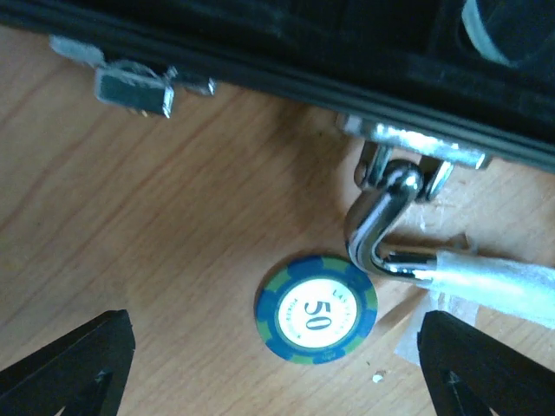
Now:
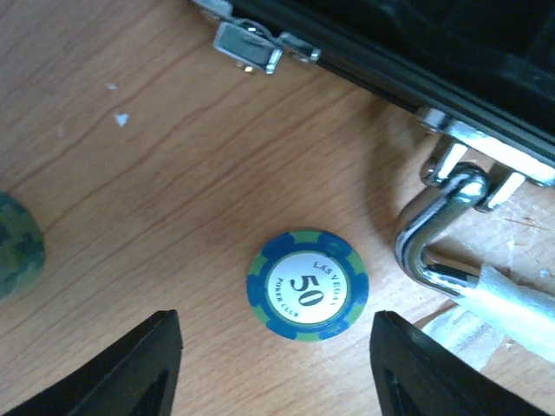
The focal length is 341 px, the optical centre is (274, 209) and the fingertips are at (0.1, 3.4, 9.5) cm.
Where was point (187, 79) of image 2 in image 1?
[45, 116]
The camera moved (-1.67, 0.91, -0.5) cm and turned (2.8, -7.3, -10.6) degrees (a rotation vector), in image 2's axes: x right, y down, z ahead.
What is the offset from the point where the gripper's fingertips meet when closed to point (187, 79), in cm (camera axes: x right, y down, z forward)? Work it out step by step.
Same point in image 1: (45, 116)
Lens distortion: small
Without the rotation = (45, 116) rotated by (-2.8, 7.3, 10.6) degrees = (123, 106)
Parallax in x = 123 - 187 = -64 px
Pixels from centre = 123 - 274 = -151 px
Depth = (focal length * move right - pixels from centre * move ahead) / parallax = (341 * (-1.67) - (-151) * (-0.5)) / (-64) = (-569.47 - 75.5) / (-64) = -644.97 / (-64) = 10.1 cm
Right of the camera = (x - centre x) * depth / focal length = (187 - 274) * 10.1 / 341 = -2.6 cm
Down from the camera = (y - centre y) * depth / focal length = (79 - 209) * 10.1 / 341 = -3.9 cm
From the fingertips = (right, down, depth) - fingertips = (-2.6, -3.9, 10.1) - (0.1, 3.4, 9.5) = (-2.7, -7.3, 0.6) cm
Is that point where the fingertips would close? no
